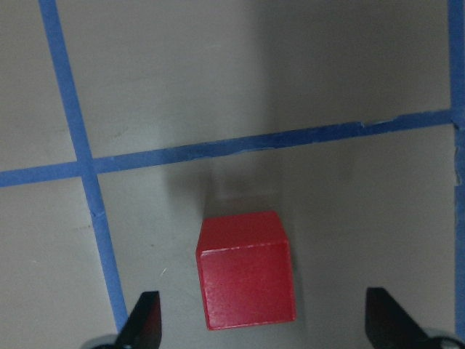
the red block - width ... 50 millimeters.
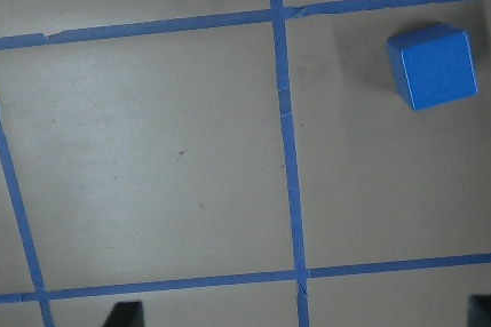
the blue block - width ... 61 millimeters.
